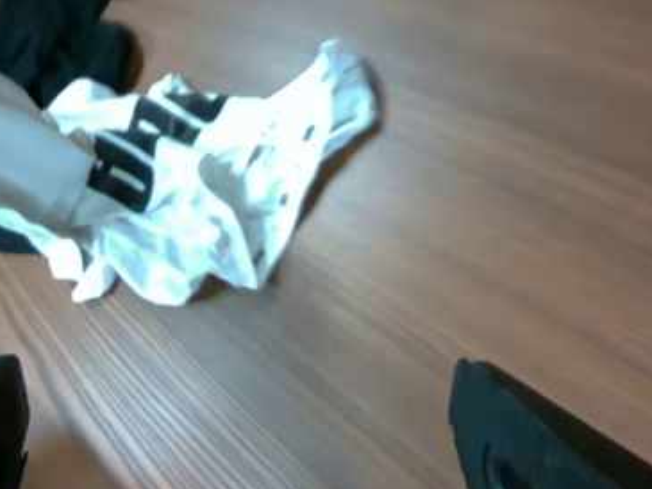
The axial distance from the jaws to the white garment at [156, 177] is 0.390 m.
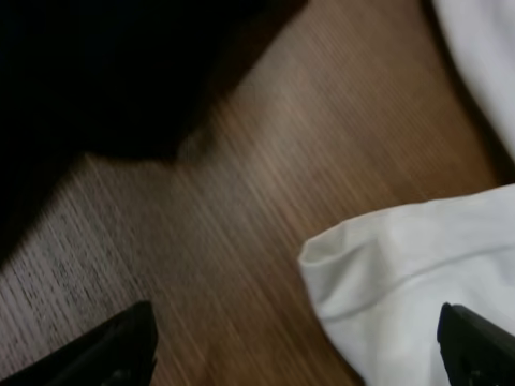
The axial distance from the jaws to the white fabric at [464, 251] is 0.036 m.
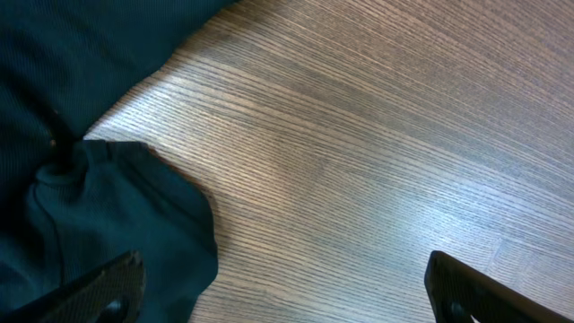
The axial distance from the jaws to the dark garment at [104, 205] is 0.043 m.
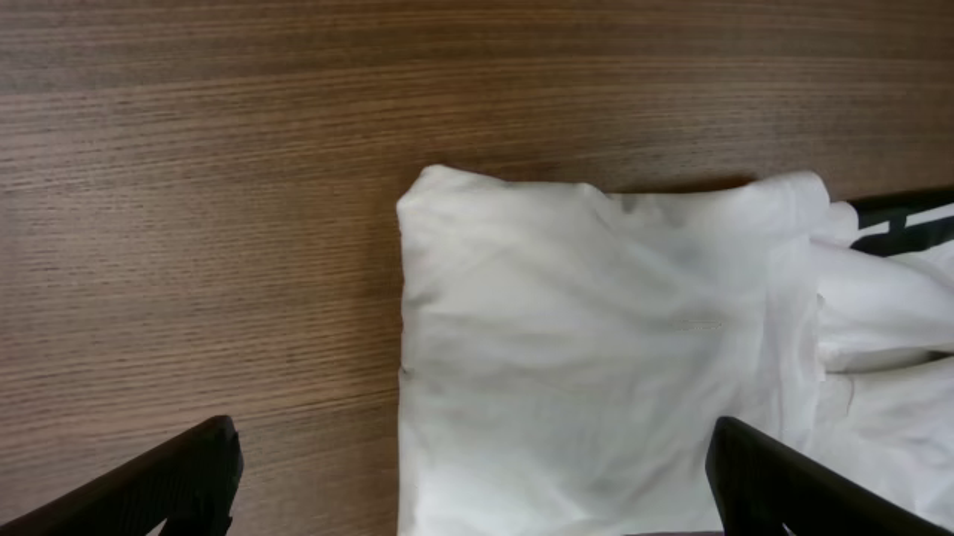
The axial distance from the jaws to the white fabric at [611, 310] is 0.130 m.
